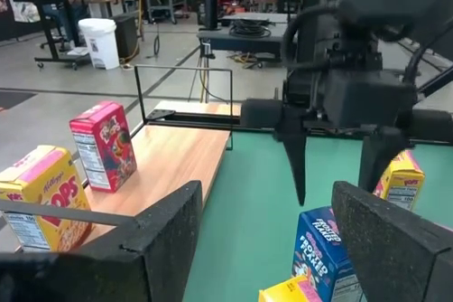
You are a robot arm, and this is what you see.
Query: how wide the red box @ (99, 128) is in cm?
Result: 7.7cm
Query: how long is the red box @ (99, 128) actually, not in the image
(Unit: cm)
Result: 12.9cm
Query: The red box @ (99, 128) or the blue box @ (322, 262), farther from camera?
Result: The red box
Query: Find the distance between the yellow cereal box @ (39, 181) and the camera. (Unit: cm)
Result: 29.7cm
